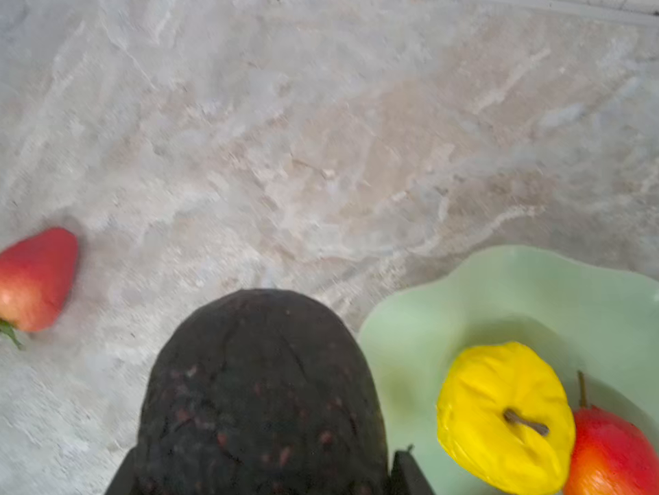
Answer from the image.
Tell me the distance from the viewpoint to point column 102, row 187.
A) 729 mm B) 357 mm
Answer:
B
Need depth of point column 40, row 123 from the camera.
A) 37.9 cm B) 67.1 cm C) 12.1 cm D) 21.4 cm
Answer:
A
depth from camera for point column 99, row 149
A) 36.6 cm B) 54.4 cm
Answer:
A
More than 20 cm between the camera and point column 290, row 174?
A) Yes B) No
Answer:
A
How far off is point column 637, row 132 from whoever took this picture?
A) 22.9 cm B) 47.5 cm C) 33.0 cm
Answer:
C
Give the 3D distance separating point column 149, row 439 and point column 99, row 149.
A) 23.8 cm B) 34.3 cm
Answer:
B
